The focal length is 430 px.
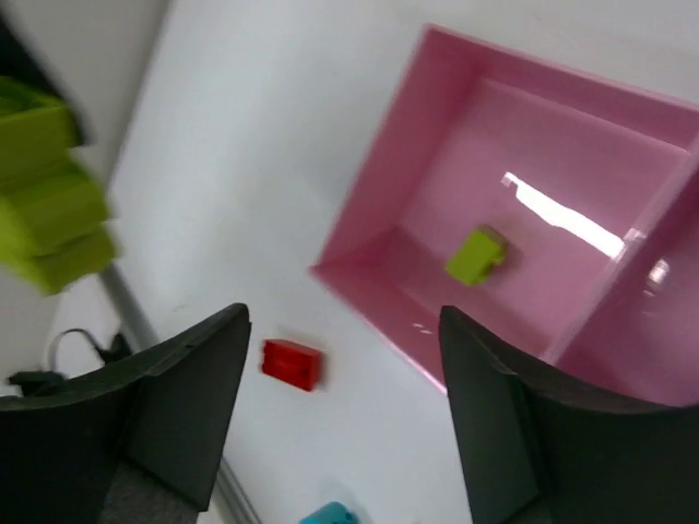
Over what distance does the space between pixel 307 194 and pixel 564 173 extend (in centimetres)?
21.8

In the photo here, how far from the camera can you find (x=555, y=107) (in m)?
0.26

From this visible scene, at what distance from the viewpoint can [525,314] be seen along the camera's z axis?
26.8 cm

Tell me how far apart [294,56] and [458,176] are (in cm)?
22.0

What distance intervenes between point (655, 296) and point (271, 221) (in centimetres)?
31.8

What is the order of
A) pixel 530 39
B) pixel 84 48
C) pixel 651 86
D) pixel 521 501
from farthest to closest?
pixel 84 48, pixel 530 39, pixel 651 86, pixel 521 501

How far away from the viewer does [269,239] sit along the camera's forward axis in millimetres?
422

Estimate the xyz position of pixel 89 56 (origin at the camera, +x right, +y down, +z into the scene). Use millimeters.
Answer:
(-347, -261, 545)

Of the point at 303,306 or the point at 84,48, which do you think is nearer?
the point at 303,306

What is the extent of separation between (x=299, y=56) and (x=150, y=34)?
0.30 metres

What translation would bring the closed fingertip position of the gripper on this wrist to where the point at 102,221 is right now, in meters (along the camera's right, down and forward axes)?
(-0.089, -0.033, 0.008)

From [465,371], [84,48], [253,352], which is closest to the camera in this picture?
[465,371]

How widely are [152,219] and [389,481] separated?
0.45 metres

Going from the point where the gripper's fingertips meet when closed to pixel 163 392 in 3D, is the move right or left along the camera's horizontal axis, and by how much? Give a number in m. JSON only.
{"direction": "left", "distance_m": 0.033}

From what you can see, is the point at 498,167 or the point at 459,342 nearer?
the point at 459,342

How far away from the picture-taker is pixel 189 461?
0.10 meters

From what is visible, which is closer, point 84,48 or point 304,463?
point 304,463

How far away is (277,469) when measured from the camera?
40.5 cm

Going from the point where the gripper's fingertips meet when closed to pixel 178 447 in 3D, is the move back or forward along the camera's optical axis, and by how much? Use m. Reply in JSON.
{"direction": "back", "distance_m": 0.058}

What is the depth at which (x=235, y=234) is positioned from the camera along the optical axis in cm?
45.6

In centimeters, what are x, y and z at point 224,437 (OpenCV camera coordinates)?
(-3.9, 5.1, 12.2)

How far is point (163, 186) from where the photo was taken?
0.56m

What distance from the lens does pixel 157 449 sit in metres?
0.08

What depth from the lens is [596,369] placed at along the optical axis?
0.24 m

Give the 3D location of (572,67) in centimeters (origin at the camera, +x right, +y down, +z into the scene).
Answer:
(12.9, -11.6, 25.7)

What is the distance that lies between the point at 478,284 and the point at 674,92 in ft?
0.49

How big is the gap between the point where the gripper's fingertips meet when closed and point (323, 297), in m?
0.23
